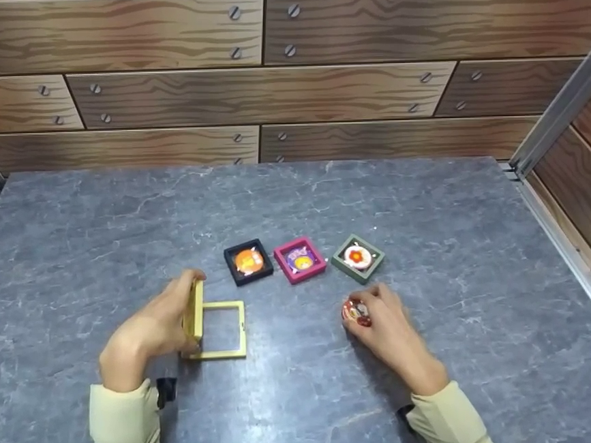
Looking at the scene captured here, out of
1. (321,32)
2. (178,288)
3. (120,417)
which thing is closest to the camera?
(120,417)

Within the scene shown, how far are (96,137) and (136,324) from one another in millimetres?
483

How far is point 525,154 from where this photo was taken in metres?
0.91

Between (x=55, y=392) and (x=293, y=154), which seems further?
(x=293, y=154)

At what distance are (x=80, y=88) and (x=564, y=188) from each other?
0.98 m

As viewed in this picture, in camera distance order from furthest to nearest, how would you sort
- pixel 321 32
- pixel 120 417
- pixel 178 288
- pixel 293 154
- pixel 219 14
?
1. pixel 293 154
2. pixel 321 32
3. pixel 219 14
4. pixel 178 288
5. pixel 120 417

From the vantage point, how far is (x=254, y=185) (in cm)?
79.0

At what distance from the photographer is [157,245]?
0.67 m

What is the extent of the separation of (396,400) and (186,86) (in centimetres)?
61.8

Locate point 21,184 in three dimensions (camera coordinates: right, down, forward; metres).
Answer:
(-0.594, -0.081, 0.723)

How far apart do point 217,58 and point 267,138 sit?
204 millimetres

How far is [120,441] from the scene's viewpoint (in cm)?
37.0

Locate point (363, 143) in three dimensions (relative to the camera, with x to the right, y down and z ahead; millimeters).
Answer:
(144, -170, 834)

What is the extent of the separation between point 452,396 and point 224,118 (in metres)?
0.58

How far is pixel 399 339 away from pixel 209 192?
0.45 metres

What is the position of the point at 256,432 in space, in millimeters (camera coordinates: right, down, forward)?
(-55, 289, 512)

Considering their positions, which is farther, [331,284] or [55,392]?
[331,284]

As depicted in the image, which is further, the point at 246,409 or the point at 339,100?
the point at 339,100

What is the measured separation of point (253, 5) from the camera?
1.865ft

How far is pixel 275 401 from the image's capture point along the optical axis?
0.54 metres

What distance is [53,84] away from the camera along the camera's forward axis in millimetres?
606

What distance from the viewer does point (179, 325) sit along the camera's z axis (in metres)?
0.46

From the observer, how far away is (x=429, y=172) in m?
0.87
